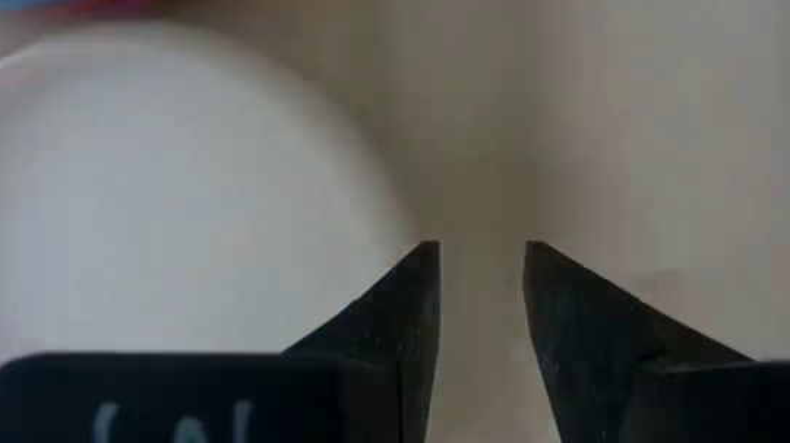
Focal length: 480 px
[request] Test item: indicate whether the plate at pixel [190, 222] is located left or right of the gripper.
[reply] left
[request] Along the gripper's pointing direction, how far is the fingertip plane from the plate at pixel [190, 222]?
[reply] 7.1 cm
